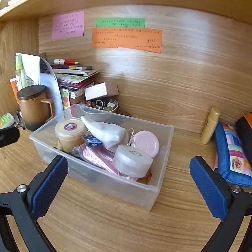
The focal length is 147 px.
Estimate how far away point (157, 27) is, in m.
0.316
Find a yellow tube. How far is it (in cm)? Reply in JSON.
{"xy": [211, 125], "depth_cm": 33.1}
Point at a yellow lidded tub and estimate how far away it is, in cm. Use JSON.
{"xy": [70, 133], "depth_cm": 27.3}
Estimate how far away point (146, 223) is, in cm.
19.0
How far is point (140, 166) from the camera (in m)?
0.214
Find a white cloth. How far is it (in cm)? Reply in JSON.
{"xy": [106, 133], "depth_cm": 25.3}
